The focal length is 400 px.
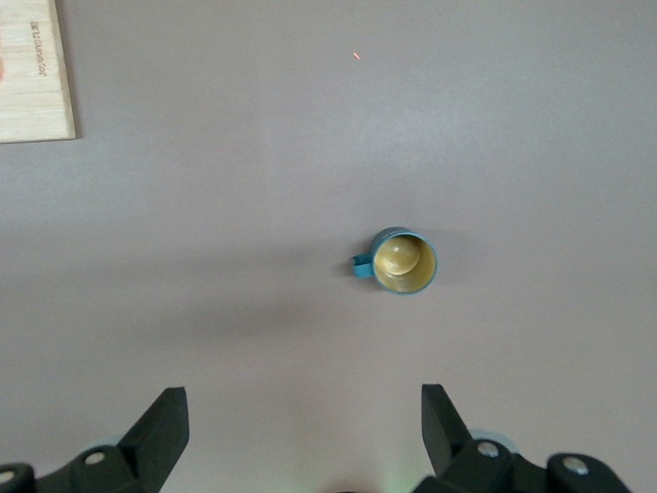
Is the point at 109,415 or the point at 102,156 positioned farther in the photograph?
the point at 109,415

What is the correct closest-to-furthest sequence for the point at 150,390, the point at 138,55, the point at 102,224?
1. the point at 138,55
2. the point at 102,224
3. the point at 150,390

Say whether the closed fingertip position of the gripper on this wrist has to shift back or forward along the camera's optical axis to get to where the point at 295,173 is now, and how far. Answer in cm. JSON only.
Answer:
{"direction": "forward", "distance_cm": 41.4}

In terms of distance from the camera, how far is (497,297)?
23.64 inches

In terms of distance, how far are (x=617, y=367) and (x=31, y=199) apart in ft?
3.071

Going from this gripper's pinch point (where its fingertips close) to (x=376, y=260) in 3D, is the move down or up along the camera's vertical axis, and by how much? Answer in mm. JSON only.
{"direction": "up", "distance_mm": 42}

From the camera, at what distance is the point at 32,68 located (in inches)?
21.22

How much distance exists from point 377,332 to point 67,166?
52.7cm

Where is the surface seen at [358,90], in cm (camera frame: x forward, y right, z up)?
(55.5, 3.9, 22.0)

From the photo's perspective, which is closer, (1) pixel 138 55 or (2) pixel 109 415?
(1) pixel 138 55

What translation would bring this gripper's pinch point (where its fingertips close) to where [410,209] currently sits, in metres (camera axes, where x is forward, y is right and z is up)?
(0.418, 0.126, 0.117)

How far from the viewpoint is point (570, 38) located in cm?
53.6

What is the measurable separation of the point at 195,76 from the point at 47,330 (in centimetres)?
46.2

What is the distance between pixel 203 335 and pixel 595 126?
65.5 cm

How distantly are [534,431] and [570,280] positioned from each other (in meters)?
0.253

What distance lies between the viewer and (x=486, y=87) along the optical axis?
1.805 ft

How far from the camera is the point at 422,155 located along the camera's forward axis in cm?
56.8

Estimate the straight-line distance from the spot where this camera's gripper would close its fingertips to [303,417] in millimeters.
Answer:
528

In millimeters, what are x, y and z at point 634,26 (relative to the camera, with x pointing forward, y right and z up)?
(532, 409, 299)

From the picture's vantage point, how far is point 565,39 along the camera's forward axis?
53.7cm

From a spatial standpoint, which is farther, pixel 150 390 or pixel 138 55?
pixel 150 390

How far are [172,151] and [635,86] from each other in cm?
65.8

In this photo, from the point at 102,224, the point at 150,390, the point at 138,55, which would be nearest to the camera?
the point at 138,55

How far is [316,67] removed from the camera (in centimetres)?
55.1

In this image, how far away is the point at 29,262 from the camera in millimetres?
611

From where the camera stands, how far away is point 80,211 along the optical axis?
1.951ft

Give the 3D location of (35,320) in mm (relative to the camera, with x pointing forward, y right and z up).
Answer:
(627, -472, -116)
